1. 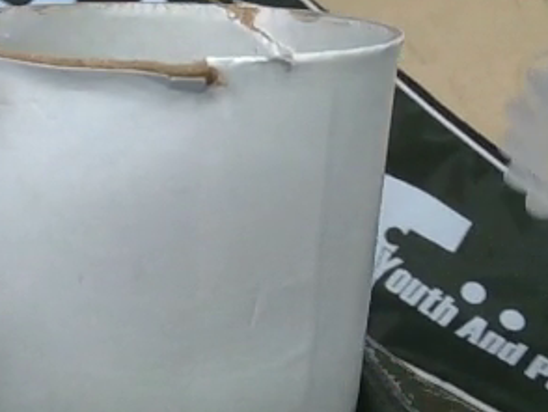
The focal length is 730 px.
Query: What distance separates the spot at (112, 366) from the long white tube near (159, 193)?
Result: Around 0.8 in
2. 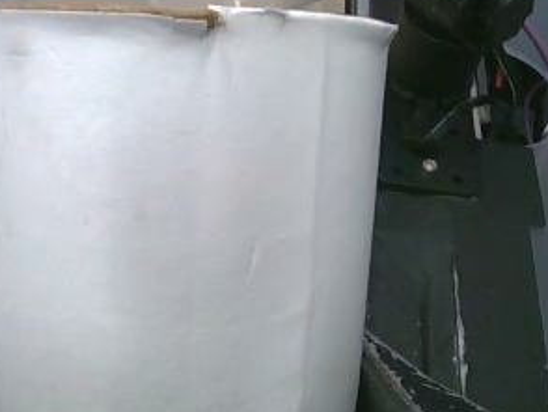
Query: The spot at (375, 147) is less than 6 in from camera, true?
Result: Yes
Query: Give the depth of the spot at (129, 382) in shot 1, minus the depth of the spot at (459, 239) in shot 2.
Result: -15.0 in
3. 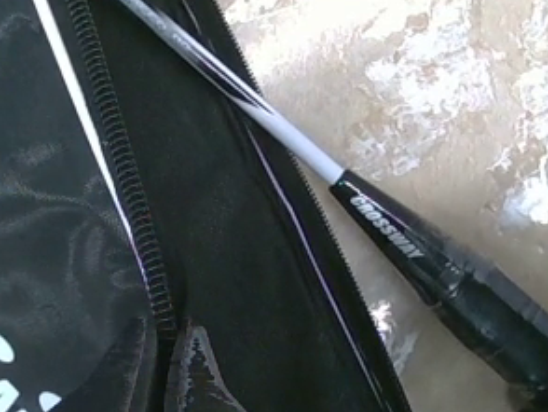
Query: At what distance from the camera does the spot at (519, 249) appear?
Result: Around 10.2 in
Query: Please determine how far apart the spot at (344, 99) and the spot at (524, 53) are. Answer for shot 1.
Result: Around 18.6 in
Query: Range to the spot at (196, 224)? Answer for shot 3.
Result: Around 9.0 in
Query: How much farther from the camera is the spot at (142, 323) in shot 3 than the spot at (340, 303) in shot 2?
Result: 1.6 in
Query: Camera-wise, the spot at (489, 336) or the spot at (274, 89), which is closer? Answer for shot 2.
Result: The spot at (274, 89)
